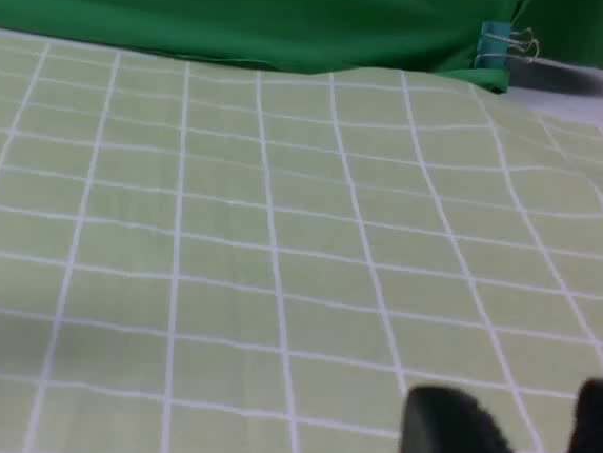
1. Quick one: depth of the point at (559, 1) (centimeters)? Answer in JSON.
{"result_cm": 65.5}
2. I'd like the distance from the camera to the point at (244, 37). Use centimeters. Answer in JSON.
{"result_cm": 63.3}
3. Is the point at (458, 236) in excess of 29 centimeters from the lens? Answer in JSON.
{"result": true}
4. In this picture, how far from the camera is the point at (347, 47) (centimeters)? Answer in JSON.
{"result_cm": 64.3}
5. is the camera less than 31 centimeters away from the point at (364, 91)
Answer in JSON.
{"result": false}
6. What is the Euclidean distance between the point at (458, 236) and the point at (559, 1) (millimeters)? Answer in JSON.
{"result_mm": 241}
